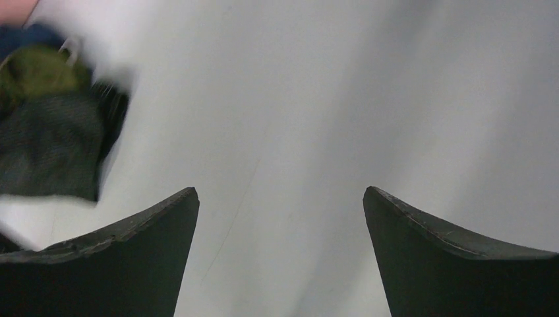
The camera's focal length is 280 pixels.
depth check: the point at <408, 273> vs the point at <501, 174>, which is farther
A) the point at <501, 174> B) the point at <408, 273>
A) the point at <501, 174>
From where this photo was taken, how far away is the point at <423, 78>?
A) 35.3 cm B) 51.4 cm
A) 35.3 cm
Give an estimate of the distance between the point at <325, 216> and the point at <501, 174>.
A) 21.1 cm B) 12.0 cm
A) 21.1 cm
